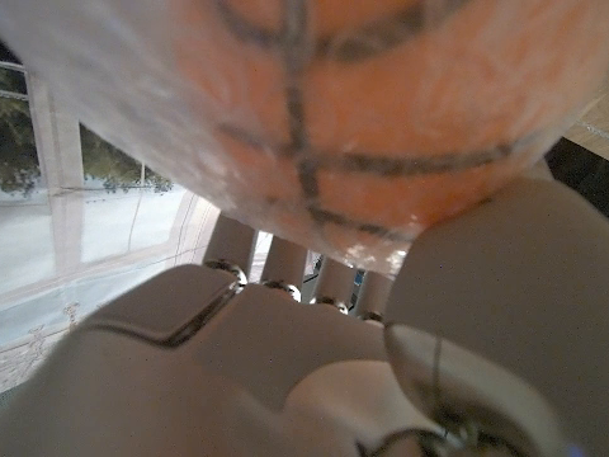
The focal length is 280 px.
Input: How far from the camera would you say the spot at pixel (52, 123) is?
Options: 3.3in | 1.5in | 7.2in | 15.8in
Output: 15.8in
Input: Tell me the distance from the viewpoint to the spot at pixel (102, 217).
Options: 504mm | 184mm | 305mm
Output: 504mm
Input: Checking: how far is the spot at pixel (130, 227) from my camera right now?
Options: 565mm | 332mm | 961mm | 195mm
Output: 565mm
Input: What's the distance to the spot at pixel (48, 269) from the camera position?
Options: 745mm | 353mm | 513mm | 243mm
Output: 513mm
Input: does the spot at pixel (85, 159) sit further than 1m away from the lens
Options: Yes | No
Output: No
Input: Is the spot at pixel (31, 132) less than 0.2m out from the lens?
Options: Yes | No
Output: No
